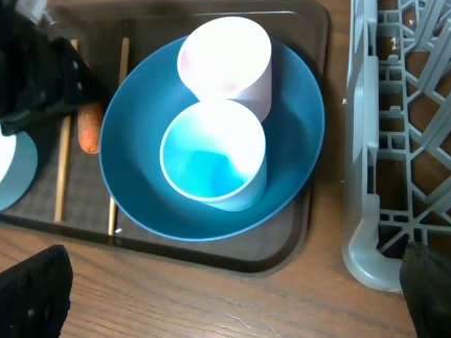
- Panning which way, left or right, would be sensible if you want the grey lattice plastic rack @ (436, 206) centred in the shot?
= right
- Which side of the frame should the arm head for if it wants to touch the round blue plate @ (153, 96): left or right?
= left
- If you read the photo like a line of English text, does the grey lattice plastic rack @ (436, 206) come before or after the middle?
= after
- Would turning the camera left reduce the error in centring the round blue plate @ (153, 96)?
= yes
